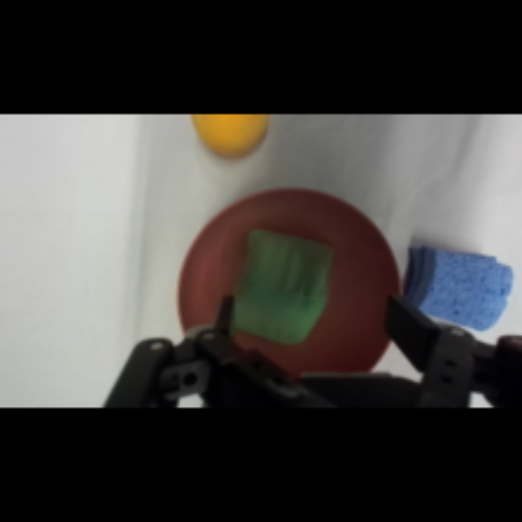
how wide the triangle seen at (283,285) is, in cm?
7.9 centimeters
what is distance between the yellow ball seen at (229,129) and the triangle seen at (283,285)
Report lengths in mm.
133 millimeters
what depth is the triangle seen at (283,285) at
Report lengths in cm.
24.8 centimeters
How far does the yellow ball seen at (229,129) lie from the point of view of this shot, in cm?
21.3 centimeters
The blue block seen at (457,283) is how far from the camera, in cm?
23.7 centimeters
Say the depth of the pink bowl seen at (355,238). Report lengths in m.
0.235 meters
